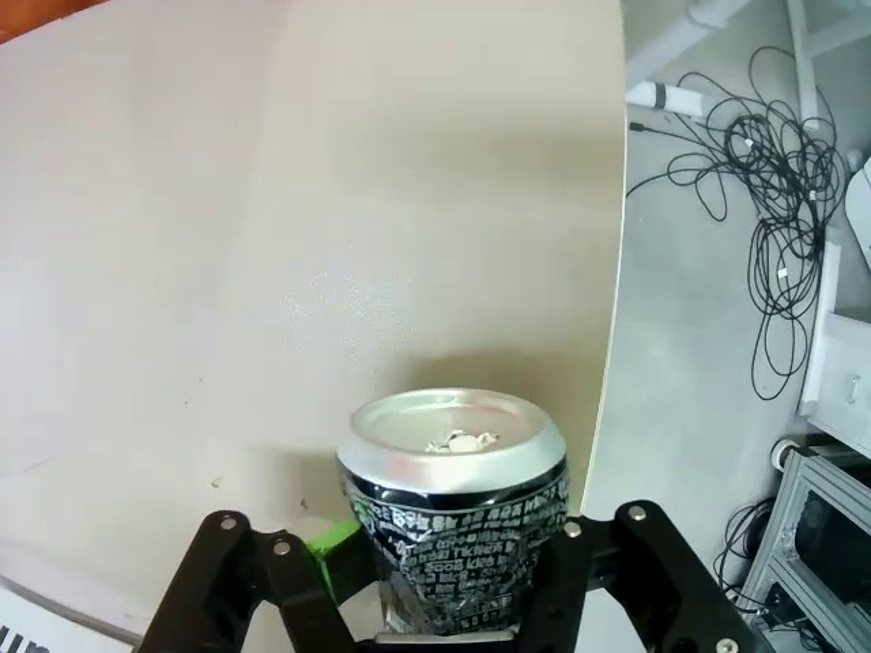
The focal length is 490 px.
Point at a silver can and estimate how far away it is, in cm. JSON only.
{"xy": [455, 510], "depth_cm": 9.2}
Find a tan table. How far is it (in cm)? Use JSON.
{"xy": [271, 204], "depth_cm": 14.2}
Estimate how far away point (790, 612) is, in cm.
92.3
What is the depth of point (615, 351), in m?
1.002
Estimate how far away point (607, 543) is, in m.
0.103
